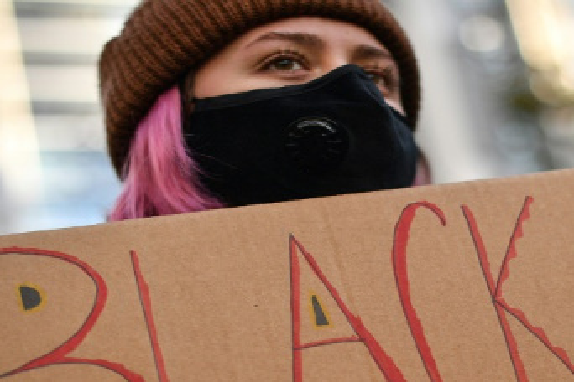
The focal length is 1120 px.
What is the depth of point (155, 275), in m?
0.611
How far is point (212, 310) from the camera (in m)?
0.609
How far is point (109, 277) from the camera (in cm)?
60.8
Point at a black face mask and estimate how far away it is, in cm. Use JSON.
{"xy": [301, 141], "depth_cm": 71.8}
